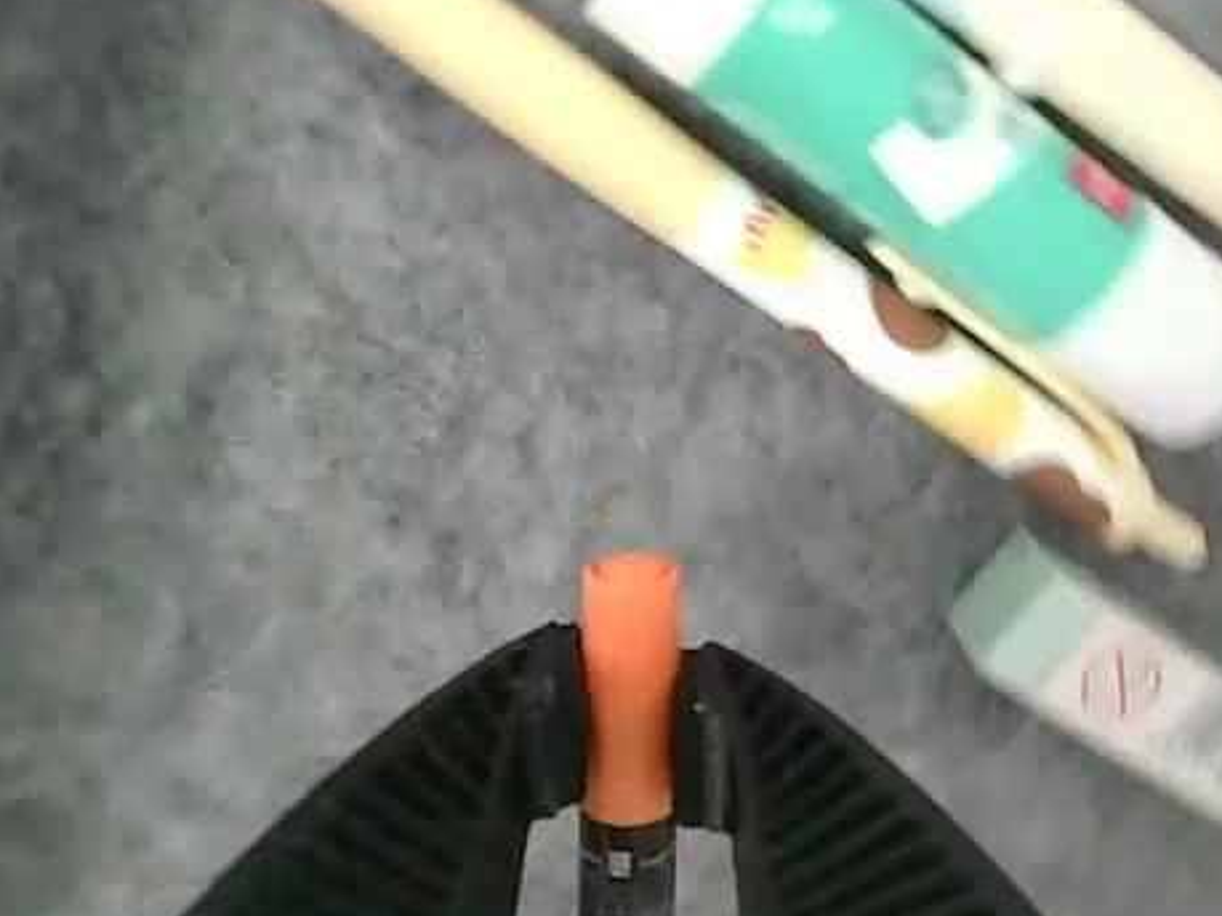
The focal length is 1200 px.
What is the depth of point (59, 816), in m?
0.160
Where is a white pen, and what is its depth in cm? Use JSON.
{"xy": [1178, 121], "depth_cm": 13.6}
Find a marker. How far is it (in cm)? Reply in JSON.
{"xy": [629, 640], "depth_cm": 11.7}
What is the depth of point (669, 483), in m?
0.152
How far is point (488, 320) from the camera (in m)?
0.143
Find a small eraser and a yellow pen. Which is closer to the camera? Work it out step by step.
Small eraser: pixel (1164, 706), depth ~ 15.2 cm
Yellow pen: pixel (512, 94), depth ~ 12.6 cm
Depths: 12.6 < 15.2
Closer: yellow pen
